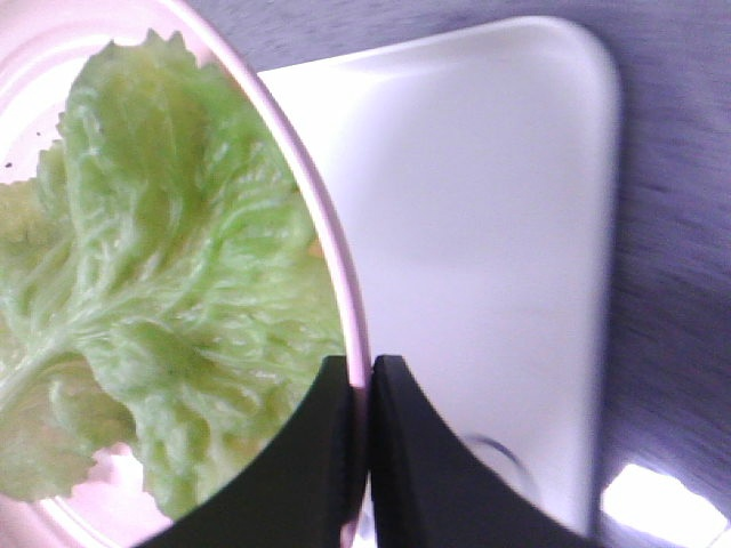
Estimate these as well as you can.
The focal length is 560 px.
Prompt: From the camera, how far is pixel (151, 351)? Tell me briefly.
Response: I'd estimate 5.7 inches.

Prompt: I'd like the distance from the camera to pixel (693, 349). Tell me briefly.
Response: 6.8 inches or so.

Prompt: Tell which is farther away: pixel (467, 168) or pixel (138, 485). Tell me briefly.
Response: It's pixel (467, 168).

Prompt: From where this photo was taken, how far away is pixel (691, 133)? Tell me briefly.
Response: Depth: 7.3 inches.

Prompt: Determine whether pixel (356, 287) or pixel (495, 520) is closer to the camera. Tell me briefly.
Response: Pixel (495, 520).

